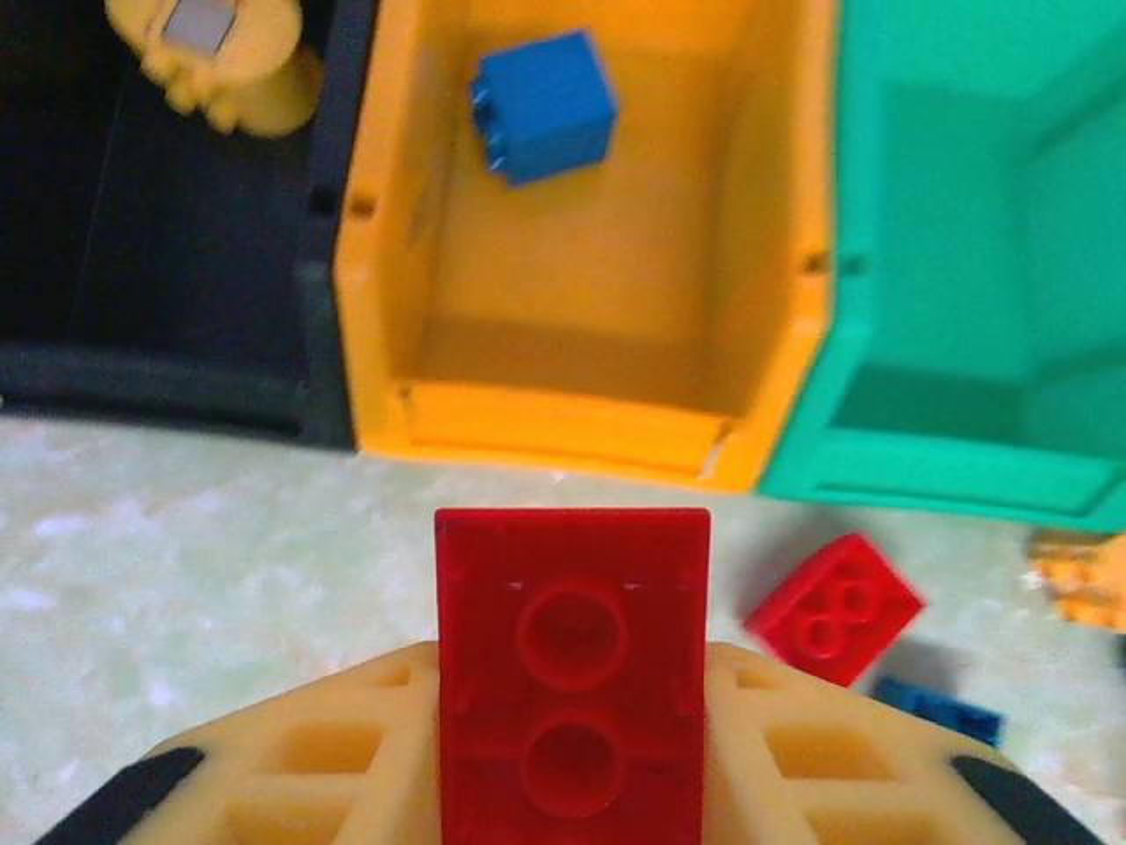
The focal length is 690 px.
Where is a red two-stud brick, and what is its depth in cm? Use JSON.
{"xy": [572, 653], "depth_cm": 8.4}
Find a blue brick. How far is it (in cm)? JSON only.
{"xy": [542, 108], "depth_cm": 22.2}
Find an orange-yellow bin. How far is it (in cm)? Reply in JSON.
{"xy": [581, 282], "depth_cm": 24.8}
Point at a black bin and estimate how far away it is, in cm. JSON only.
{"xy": [176, 264], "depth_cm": 24.0}
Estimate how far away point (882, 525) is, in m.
0.25
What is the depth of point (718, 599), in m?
0.24
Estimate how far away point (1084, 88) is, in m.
0.24
